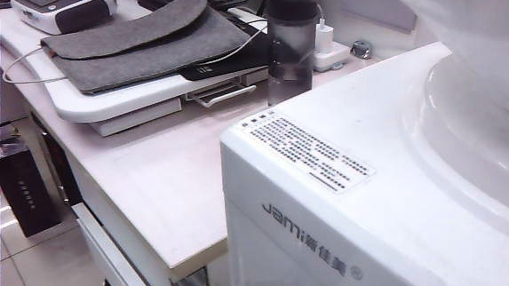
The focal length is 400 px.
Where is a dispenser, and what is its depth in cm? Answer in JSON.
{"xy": [373, 215], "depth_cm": 17.2}
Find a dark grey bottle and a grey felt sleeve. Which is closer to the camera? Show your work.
Dark grey bottle: at (290, 42), depth ≈ 56.7 cm
Grey felt sleeve: at (142, 37), depth ≈ 67.7 cm
Depths: 56.7 < 67.7
Closer: dark grey bottle
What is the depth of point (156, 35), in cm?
68.4
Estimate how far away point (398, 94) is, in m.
0.251
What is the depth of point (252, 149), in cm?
20.9
